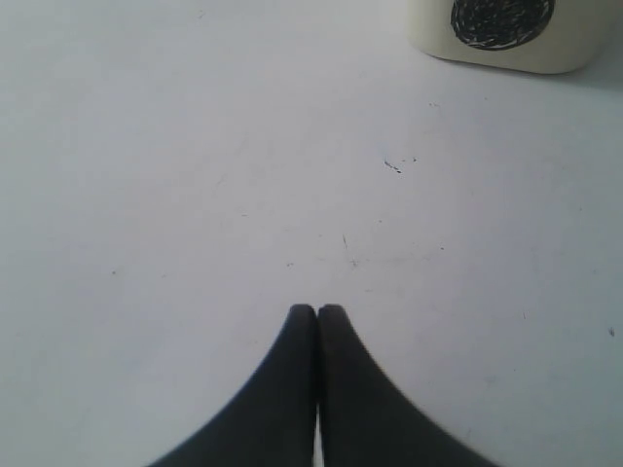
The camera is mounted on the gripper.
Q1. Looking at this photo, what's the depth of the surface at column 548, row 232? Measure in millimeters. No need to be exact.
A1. 277 mm

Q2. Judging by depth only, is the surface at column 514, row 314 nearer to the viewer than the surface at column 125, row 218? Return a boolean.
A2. True

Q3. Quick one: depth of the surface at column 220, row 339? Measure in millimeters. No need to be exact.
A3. 228 mm

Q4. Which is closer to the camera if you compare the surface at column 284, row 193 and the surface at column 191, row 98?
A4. The surface at column 284, row 193

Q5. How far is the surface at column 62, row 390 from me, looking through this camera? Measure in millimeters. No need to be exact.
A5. 212 mm

